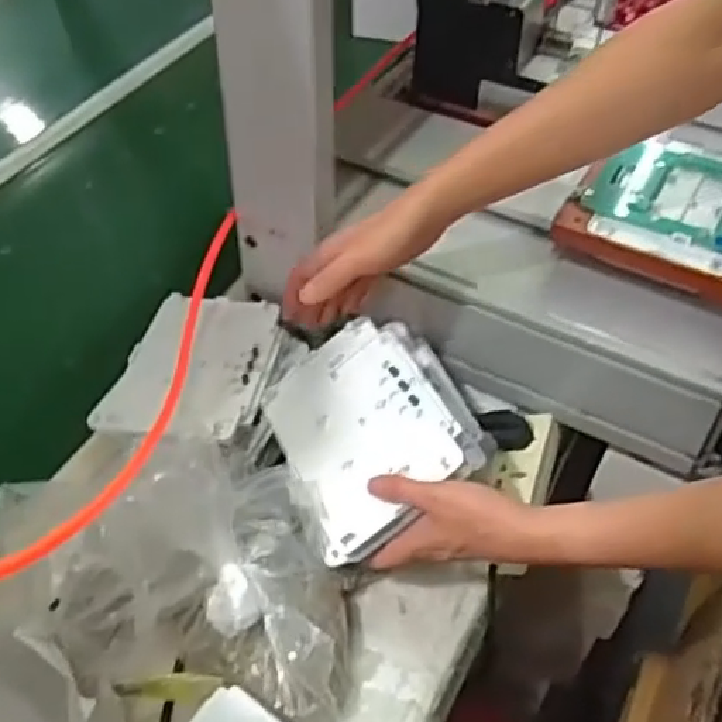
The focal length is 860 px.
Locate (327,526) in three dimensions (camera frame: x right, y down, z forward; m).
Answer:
(-0.027, 0.136, 0.706)

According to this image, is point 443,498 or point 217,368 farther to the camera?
point 217,368

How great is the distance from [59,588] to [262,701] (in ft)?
0.612

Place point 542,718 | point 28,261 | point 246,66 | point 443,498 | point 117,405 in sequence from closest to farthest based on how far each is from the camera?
point 443,498 < point 246,66 < point 117,405 < point 28,261 < point 542,718

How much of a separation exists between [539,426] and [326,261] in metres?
0.272

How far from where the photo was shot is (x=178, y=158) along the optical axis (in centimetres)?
119.4

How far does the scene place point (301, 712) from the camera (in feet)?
2.207

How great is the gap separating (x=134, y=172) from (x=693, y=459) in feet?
2.640

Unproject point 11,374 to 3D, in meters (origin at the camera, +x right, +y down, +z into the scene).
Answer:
(-0.379, 0.015, 0.928)

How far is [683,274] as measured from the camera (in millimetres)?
752

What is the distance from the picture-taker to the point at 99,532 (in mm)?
641

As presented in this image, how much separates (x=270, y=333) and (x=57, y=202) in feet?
1.495

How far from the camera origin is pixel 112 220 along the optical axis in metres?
1.101

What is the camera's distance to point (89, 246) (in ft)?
3.504

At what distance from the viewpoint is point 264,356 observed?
85.3cm

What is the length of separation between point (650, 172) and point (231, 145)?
0.401 m

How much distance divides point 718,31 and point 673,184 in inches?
8.19

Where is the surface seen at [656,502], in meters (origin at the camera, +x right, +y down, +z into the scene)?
(0.198, 0.095, 0.577)

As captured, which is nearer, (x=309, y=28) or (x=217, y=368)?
(x=309, y=28)

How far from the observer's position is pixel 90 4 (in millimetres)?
1549

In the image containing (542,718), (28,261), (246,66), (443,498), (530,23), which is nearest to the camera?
(443,498)

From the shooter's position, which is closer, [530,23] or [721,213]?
[721,213]

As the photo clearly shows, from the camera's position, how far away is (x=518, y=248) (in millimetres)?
845
